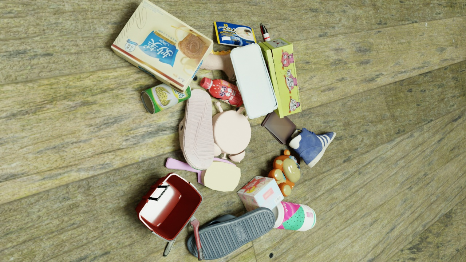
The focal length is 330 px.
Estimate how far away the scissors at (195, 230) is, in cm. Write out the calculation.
Edges: (198, 220), (198, 259)
Physical span parallel to the image plane ≈ 10.8 cm
Apparent span = 259 - 220 = 39 px
Distance = focal length · physical span / apparent span = 330 · 10.8 / 39 = 91.4 cm
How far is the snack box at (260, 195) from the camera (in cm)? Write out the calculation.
Edges: (237, 194), (282, 194)
Physical span parallel to the image plane ≈ 14.0 cm
Apparent span = 282 - 237 = 45 px
Distance = focal length · physical span / apparent span = 330 · 14.0 / 45 = 102.7 cm
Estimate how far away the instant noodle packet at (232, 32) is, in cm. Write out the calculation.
Edges: (215, 32), (255, 37)
Physical span parallel to the image plane ≈ 12.5 cm
Apparent span = √((255 - 215)² + (37 - 32)²) = 40 px
Distance = focal length · physical span / apparent span = 330 · 12.5 / 40 = 103.1 cm
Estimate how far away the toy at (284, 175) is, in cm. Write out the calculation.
Edges: (273, 160), (294, 185)
Physical span parallel to the image plane ≈ 10.7 cm
Apparent span = √((294 - 273)² + (185 - 160)²) = 33 px
Distance = focal length · physical span / apparent span = 330 · 10.7 / 33 = 107.0 cm
